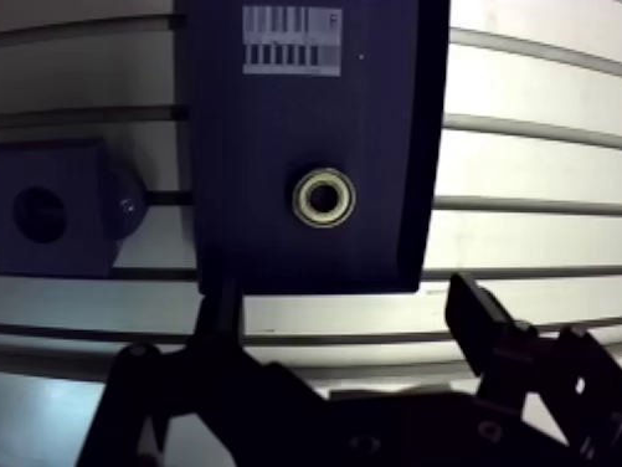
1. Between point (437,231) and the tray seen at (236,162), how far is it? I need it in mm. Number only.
130
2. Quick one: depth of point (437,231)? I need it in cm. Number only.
29.0
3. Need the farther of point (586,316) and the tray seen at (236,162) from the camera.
point (586,316)
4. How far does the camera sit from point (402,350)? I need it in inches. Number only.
12.9
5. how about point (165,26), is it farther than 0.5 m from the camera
no
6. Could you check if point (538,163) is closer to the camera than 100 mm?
no
